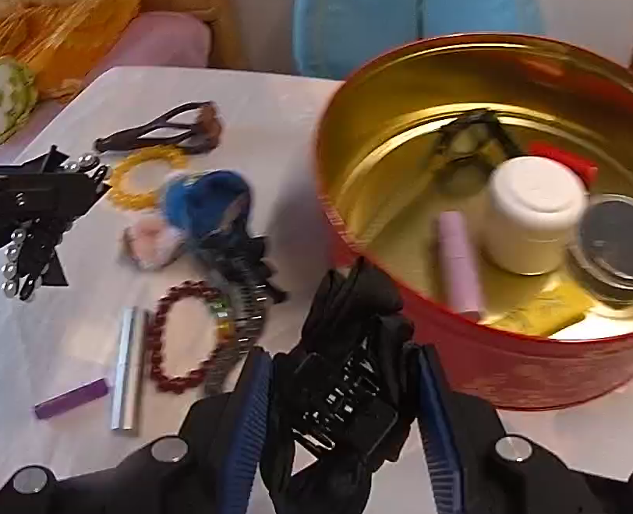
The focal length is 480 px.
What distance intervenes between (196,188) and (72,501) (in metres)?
0.24

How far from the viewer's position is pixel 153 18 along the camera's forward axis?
1109mm

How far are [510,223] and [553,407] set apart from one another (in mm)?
108

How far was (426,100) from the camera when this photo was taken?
1.182ft

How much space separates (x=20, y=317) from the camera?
323mm

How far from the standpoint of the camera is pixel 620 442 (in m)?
0.21

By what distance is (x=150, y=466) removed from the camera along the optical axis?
0.07 meters

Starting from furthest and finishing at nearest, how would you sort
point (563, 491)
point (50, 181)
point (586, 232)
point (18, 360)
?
point (18, 360), point (586, 232), point (50, 181), point (563, 491)

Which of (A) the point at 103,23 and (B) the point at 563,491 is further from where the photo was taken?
(A) the point at 103,23

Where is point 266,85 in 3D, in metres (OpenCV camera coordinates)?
(-0.052, -0.173, 0.460)

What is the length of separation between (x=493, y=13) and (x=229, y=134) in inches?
19.77

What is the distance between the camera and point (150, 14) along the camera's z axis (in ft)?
3.71

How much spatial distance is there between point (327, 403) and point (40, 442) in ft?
0.81

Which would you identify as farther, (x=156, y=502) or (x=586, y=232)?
(x=586, y=232)

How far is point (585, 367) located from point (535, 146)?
0.19m

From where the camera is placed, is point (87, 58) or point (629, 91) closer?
point (629, 91)

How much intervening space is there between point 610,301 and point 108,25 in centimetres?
125.1

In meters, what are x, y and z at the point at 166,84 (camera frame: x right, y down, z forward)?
(-0.171, -0.191, 0.494)

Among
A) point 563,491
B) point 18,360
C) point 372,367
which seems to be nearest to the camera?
point 563,491

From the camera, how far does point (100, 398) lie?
27.4 centimetres

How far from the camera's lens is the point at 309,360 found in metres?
0.12

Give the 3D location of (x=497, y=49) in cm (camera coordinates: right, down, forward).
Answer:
(14.2, -16.4, 33.3)

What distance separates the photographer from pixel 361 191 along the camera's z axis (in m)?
0.34
